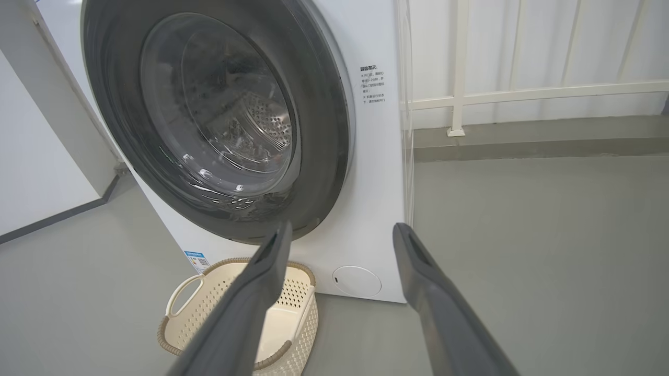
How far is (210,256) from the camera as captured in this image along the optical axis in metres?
0.635

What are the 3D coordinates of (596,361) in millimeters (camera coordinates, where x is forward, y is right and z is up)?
(389, 423, -280)

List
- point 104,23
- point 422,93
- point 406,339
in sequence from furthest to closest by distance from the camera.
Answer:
point 422,93
point 406,339
point 104,23

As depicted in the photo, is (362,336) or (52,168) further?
(52,168)

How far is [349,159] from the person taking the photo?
0.361 meters

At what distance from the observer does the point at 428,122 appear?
3.863 ft

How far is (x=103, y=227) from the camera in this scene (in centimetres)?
112.4

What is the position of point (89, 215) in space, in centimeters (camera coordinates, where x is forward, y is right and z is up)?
(128.9, -128.2, -13.9)

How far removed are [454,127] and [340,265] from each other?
882 mm

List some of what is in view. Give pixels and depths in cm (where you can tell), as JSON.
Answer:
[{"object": "basket", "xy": [181, 292]}, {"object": "door", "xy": [324, 131], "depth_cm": 32.9}]

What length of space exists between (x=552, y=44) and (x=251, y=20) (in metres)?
1.142

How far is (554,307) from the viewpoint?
482mm

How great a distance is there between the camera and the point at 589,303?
472 mm

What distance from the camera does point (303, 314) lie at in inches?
17.14

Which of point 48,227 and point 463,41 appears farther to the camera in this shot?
point 48,227

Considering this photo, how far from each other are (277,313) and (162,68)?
54.4 cm

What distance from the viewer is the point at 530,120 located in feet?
3.645

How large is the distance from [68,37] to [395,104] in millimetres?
557
